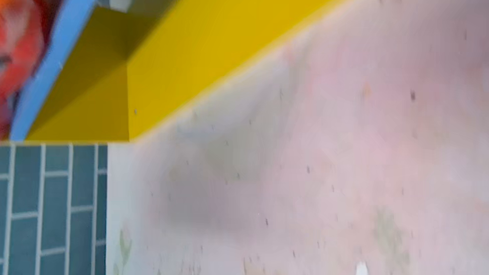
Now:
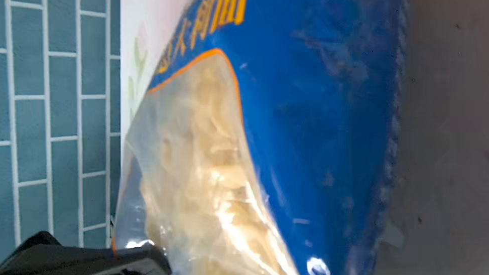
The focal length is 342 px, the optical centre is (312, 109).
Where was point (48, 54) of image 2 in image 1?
[40, 254]
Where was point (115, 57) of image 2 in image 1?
[100, 243]
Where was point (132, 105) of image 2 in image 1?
out of view
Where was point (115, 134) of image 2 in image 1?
out of view
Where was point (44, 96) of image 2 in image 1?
out of view
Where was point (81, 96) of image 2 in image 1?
out of view
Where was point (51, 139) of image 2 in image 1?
out of view
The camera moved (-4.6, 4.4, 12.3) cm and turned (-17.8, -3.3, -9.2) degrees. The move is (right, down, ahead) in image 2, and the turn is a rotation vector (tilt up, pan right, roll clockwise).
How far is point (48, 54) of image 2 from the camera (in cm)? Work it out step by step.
Match in image 1: (40, 254)
Lens distortion: small, but non-square pixels can throw off triangulation
Depth by eye ~ 51.9 cm
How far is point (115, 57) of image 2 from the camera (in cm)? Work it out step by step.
Match in image 1: (100, 243)
Lens distortion: small, but non-square pixels can throw off triangulation
Depth by eye ~ 57.9 cm
